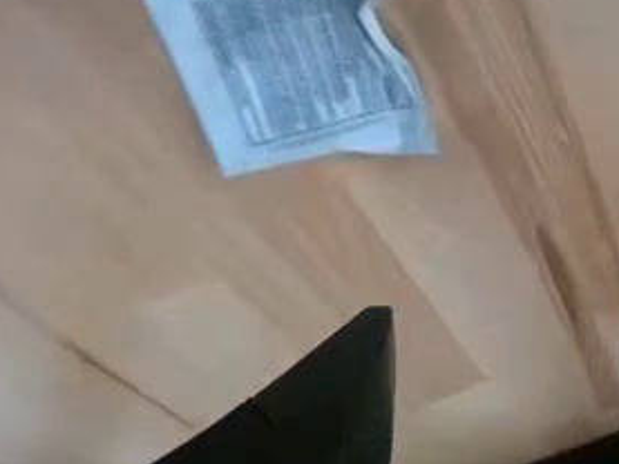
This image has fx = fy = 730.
Is distance camera to the spot at pixel (575, 279) smaller than 100 millimetres?
Answer:
no
Measure how far the spot at pixel (155, 117) and the spot at pixel (231, 132) are from each other.
Answer:
16 millimetres
How much farther off is the spot at pixel (155, 117) than the spot at pixel (305, 387)?
Answer:
86 millimetres
How far is the spot at pixel (291, 119) from me, looking through this camera?
Answer:
164 millimetres
